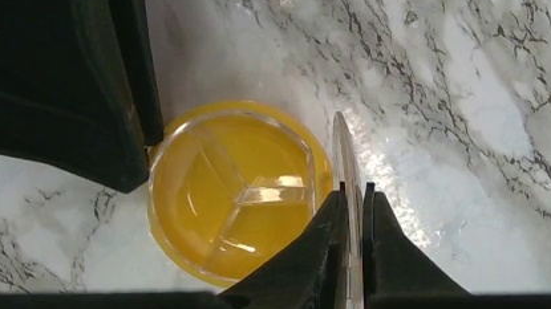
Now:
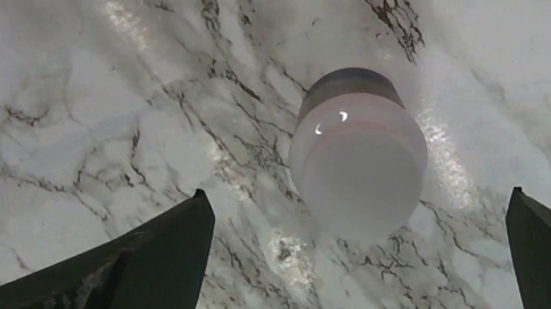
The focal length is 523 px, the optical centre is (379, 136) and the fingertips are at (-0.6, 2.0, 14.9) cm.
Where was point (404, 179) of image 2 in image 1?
out of view
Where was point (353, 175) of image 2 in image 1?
out of view
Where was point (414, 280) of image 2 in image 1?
[548, 59]
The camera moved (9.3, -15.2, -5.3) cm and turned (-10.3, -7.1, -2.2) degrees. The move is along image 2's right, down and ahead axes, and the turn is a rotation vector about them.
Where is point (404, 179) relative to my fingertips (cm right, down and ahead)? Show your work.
In image 1: out of view, so can't triangulate
Estimated depth ≈ 16.7 cm
Right of the camera = (x − centre x) × depth ÷ focal length = (404 − 379) × 16.7 ÷ 523 = 0.8 cm
Down from the camera = (y − centre y) × depth ÷ focal length = (179 − 136) × 16.7 ÷ 523 = 1.4 cm
From the fingertips = (right, down, depth) − fingertips = (0.8, 1.4, 16.7) − (-0.6, 2.0, 14.9) = (1.4, -0.6, 1.8) cm
Would the fingertips close on that exact spot? no
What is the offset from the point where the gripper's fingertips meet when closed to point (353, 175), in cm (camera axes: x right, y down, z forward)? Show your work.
In image 1: out of view, so can't triangulate
Estimated depth ≈ 16.6 cm
Right of the camera = (x − centre x) × depth ÷ focal length = (353 − 379) × 16.6 ÷ 523 = -0.8 cm
Down from the camera = (y − centre y) × depth ÷ focal length = (175 − 136) × 16.6 ÷ 523 = 1.2 cm
From the fingertips = (right, down, depth) − fingertips = (-0.8, 1.2, 16.6) − (-0.6, 2.0, 14.9) = (-0.2, -0.8, 1.7) cm
Would the fingertips close on that exact spot? no
